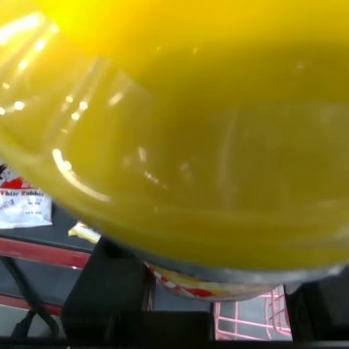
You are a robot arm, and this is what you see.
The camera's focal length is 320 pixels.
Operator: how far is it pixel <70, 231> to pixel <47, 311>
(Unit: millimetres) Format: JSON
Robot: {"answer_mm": 452}
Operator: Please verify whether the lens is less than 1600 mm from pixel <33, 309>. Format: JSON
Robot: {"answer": true}
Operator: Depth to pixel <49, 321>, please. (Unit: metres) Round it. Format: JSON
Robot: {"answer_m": 0.94}
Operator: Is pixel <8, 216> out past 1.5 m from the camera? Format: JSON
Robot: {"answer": false}
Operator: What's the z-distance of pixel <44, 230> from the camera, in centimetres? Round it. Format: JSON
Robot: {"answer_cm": 64}
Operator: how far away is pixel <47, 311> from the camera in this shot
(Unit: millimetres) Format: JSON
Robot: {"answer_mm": 936}
